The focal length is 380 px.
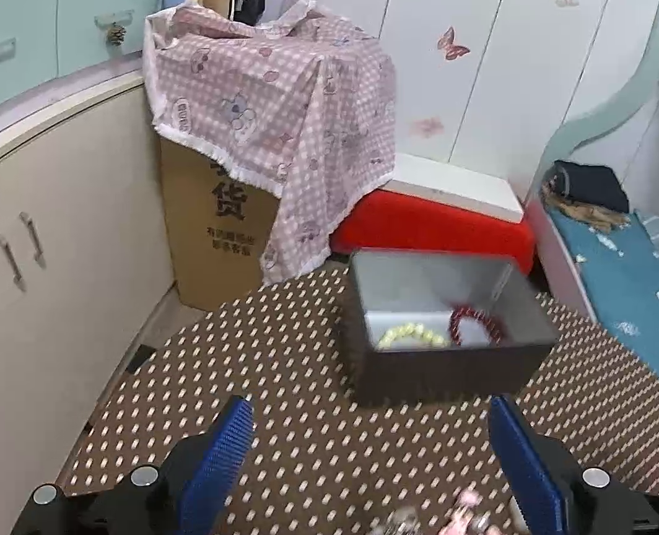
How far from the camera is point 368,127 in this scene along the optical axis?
108.1cm

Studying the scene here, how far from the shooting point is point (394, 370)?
0.227 meters

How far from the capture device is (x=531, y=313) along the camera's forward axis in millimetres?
265

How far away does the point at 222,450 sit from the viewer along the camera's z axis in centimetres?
8.7

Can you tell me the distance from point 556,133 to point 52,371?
1.824 meters

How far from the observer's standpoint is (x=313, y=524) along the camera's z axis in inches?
7.41

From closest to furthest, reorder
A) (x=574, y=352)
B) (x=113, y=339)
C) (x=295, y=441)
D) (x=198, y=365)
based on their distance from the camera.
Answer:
(x=295, y=441) < (x=198, y=365) < (x=574, y=352) < (x=113, y=339)

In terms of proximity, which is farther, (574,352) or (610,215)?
(610,215)

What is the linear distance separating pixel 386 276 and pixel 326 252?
639 mm

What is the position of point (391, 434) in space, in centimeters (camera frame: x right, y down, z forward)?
(4.1, 11.3, 24.1)

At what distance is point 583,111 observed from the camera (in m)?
1.212

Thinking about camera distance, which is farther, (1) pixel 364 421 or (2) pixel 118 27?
(2) pixel 118 27

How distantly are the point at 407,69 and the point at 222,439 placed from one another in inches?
59.39

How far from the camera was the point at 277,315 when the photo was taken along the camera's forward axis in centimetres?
31.9

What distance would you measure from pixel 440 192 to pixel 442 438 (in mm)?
1154

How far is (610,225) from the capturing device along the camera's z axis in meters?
1.182

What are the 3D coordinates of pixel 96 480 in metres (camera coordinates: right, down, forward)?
(-0.156, 0.130, 0.186)

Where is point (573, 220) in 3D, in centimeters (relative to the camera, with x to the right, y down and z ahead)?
(88.4, -19.4, 119.8)

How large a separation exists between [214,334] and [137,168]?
0.772 m

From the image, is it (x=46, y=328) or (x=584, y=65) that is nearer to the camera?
(x=46, y=328)

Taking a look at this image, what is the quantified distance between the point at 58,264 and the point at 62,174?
184 millimetres

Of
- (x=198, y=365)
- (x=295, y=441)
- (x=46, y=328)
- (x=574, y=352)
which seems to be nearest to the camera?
(x=295, y=441)

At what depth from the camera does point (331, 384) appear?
0.271 m
